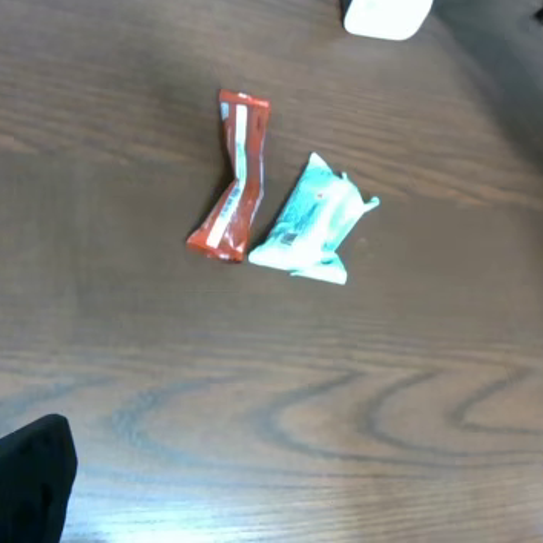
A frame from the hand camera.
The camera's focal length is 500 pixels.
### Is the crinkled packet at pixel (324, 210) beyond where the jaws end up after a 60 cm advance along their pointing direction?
No.

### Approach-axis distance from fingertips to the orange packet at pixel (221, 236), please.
About 32.8 cm, forward only.

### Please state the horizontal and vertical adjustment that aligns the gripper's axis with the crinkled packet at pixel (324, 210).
Move the gripper 1.0 cm right and 7.9 cm down.

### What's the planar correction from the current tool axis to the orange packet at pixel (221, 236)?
To center the orange packet at pixel (221, 236) on the tool axis, the gripper moves 7.9 cm left and 9.4 cm down.

